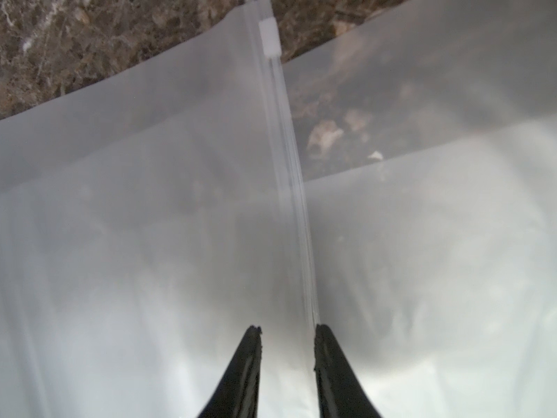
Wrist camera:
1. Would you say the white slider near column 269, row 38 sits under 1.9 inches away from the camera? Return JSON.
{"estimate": false}
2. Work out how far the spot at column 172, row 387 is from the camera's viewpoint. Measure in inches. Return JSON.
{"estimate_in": 5.5}
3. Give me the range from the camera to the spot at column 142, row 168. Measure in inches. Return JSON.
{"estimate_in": 5.1}
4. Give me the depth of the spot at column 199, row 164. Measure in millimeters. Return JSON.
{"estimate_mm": 119}
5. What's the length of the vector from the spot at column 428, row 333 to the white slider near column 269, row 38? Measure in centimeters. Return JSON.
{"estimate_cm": 13.6}
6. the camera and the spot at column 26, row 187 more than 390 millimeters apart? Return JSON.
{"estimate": false}
